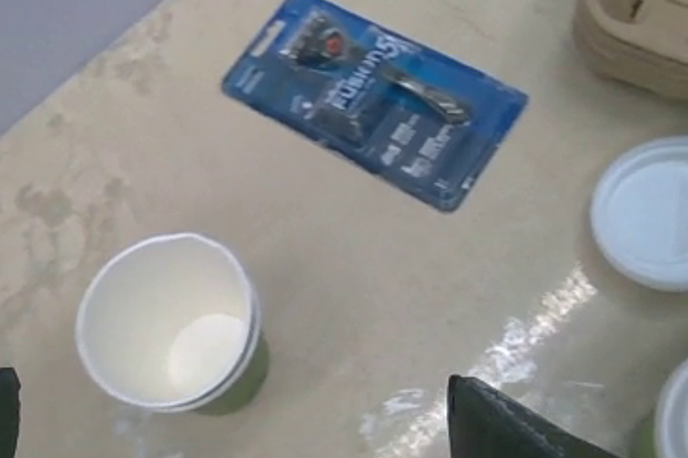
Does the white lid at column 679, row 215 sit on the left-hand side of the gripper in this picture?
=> No.
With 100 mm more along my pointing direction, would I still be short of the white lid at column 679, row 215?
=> Yes.
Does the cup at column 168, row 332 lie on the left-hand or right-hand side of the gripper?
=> left
